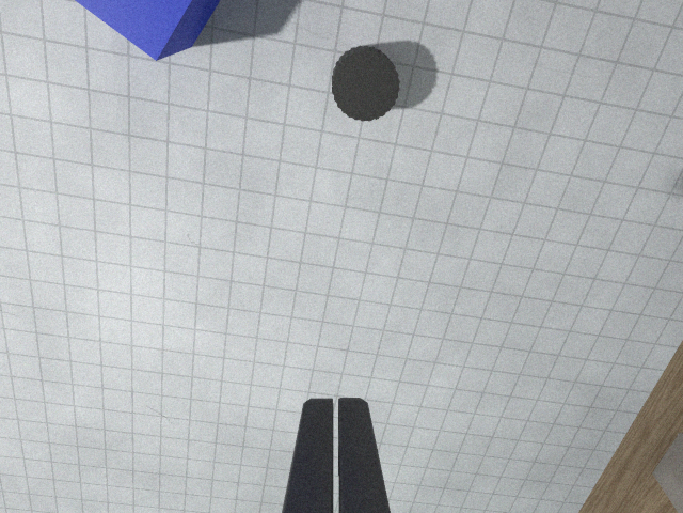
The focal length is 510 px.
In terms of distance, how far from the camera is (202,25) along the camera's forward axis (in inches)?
7.11

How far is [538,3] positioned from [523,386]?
0.599ft

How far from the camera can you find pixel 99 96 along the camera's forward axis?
19.7cm

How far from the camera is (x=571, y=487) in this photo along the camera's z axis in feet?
1.001

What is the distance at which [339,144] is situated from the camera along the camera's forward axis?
207 mm

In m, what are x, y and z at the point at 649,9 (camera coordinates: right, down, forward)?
(0.113, -0.090, 0.185)

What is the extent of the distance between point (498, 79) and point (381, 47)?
0.155ft

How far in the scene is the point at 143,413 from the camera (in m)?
0.273

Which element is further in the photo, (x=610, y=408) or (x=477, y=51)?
(x=610, y=408)

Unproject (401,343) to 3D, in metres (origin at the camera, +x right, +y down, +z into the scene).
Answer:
(0.030, 0.044, 0.254)

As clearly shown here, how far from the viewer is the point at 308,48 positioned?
7.48 inches

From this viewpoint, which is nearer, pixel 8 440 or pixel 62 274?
pixel 62 274

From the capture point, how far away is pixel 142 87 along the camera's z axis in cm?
19.6

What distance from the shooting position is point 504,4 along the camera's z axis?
184 mm

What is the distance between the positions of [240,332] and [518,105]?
162mm

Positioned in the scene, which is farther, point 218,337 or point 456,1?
point 218,337

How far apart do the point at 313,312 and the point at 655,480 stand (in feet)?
4.792
